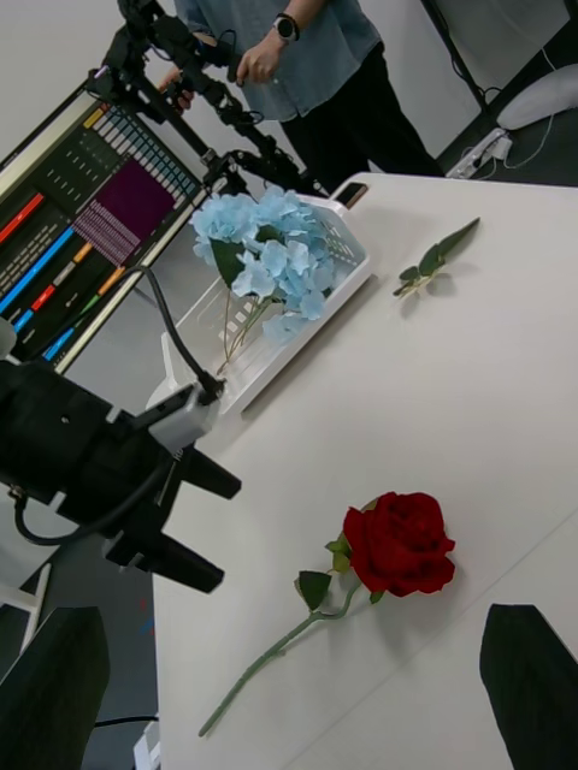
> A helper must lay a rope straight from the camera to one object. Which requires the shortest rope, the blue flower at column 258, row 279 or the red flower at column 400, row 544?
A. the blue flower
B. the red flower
B.
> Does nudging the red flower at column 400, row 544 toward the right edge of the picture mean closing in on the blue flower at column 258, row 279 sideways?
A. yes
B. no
B.
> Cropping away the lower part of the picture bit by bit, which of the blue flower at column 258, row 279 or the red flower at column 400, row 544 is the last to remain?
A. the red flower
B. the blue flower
B.
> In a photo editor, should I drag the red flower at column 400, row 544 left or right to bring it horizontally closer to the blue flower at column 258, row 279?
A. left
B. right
A.
